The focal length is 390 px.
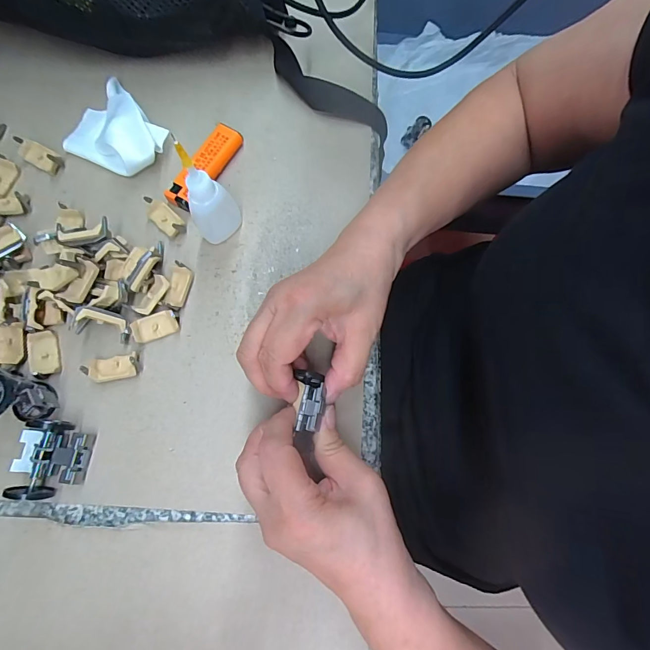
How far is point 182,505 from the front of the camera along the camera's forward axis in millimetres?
263

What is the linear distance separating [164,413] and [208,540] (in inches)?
3.55

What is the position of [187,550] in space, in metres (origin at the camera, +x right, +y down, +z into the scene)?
(-0.091, 0.148, 0.255)

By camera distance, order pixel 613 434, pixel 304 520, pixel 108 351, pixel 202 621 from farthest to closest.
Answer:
pixel 108 351, pixel 202 621, pixel 304 520, pixel 613 434

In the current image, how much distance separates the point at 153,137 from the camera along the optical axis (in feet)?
1.018

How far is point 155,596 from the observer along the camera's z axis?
249mm

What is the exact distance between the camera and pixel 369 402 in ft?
0.933

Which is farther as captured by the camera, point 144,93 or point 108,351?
point 144,93

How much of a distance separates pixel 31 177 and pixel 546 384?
40.7 centimetres

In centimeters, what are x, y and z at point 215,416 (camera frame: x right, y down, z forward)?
(-7.9, 6.5, 27.7)

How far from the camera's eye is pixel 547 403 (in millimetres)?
183

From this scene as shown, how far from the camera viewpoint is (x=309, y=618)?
24.8 cm

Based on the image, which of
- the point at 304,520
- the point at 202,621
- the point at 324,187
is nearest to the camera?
the point at 304,520

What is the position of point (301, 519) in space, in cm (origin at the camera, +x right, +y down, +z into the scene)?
(-1.2, 9.8, 19.5)

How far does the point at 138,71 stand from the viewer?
0.350m

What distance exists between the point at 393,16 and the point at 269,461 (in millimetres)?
799

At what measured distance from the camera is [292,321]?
0.706 ft

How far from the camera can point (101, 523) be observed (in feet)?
0.846

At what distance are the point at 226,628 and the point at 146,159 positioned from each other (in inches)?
13.42

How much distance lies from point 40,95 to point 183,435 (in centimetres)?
33.0

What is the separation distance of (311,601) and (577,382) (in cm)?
21.0

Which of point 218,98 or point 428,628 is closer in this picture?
point 428,628
